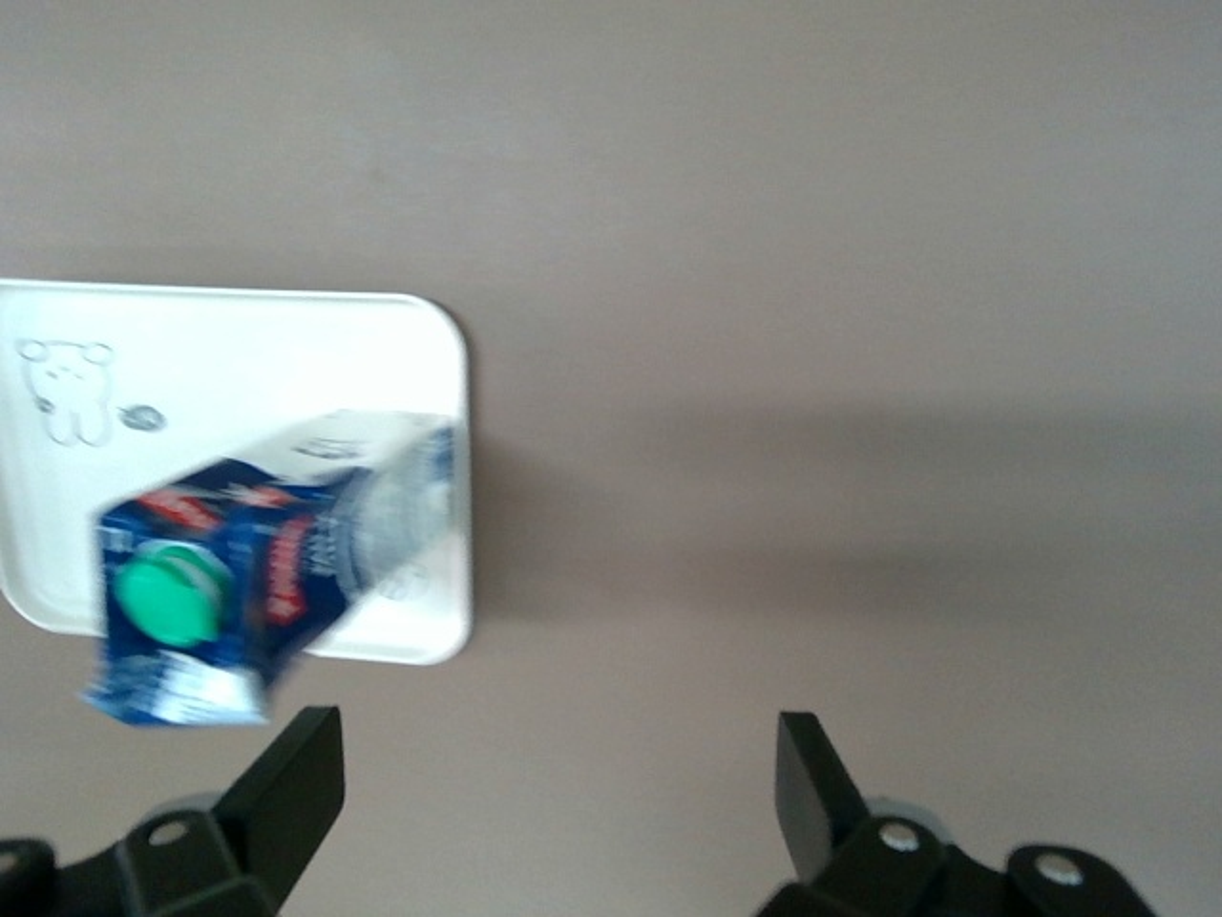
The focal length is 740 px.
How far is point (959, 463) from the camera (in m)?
0.398
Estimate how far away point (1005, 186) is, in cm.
36.3
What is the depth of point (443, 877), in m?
0.502
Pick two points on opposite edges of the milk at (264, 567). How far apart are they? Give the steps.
True size ~ 12.9 cm
Opposite edges: (100, 567), (400, 567)
Size in pixels = 400 - 100 = 300 px
